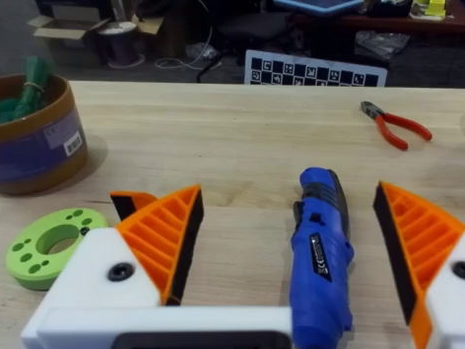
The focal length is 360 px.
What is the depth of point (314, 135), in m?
0.524
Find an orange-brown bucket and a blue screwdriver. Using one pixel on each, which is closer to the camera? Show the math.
Orange-brown bucket: pixel (25, 153), depth ≈ 38.6 cm
Blue screwdriver: pixel (322, 247), depth ≈ 30.9 cm
Depths: 30.9 < 38.6
Closer: blue screwdriver
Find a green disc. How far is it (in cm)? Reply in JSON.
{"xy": [41, 247], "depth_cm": 34.9}
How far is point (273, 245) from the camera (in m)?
0.365
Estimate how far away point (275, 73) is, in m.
1.620
